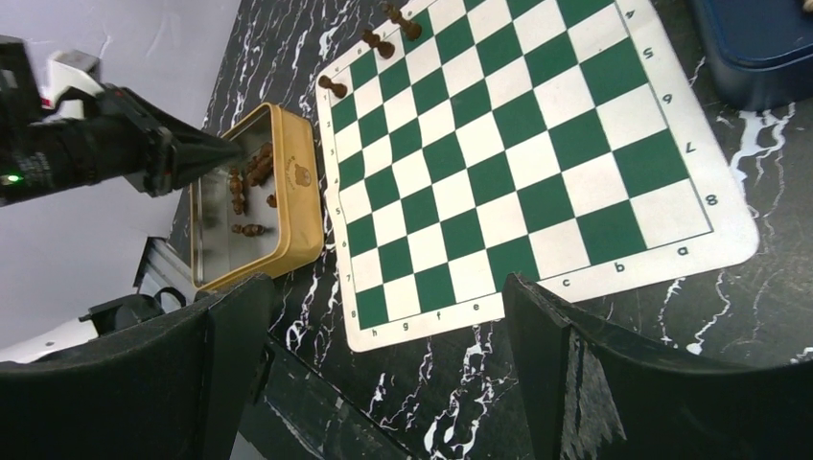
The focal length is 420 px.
(1) Along the approach vector, what's the offset from the TCP to the dark brown pawn near (371,38)? Give it in metres. Roughly is fine.
Solution: 0.34
(2) Checking alignment with the blue tray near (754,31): does the arm go left or right?
Solution: right
(3) depth from camera for the blue tray
Give it in metres. Roughly is fine.
Solution: 0.25
(4) Estimate how much forward motion is left before the fingertips come level with the board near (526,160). Give it in metres. Roughly is fine.
Solution: 0.17
(5) Does the end effector need a leftward or rightward shift to align with the dark brown pawn near (371,38)?
Solution: left
(6) Is the board rightward of where the gripper currently is? Yes or no?
Solution: yes
